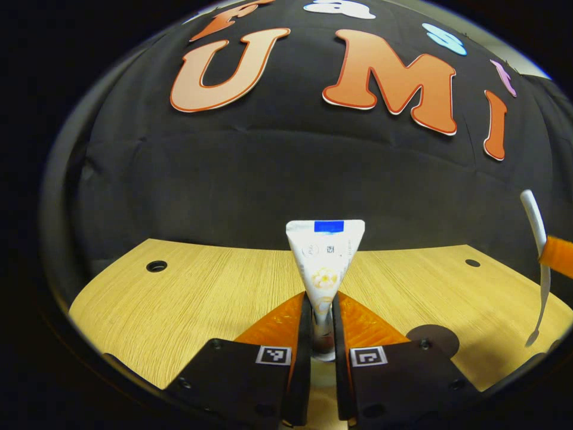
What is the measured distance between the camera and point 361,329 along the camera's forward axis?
85 mm

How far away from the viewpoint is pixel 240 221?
1.504 feet

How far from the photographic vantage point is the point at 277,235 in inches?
18.48

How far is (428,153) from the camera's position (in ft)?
1.177

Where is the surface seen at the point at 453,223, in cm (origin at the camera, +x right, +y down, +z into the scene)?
(51.6, 2.9, 42.6)

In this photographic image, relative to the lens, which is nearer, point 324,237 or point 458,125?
point 324,237

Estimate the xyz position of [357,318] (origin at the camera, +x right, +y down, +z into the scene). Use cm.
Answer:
(4.1, 7.5, 9.8)

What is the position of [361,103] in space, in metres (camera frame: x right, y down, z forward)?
(0.150, -0.285, 0.331)

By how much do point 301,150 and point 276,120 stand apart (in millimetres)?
96

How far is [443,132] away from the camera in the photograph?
32.5 centimetres

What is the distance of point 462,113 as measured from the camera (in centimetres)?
29.0

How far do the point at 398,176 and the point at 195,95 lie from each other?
55.9 cm

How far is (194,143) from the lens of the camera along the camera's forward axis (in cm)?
39.5

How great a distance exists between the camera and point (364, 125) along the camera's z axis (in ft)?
1.162

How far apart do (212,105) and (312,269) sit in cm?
45.7

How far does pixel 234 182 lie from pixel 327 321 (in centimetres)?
38.5

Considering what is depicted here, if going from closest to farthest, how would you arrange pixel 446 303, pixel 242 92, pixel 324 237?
pixel 324 237 → pixel 446 303 → pixel 242 92

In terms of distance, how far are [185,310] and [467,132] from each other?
0.839 metres

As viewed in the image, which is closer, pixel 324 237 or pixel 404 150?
pixel 324 237

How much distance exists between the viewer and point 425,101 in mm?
298

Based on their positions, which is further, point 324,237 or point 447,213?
point 447,213

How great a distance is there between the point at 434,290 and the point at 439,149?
0.406 m

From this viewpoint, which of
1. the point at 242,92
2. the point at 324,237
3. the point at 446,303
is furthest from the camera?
the point at 242,92
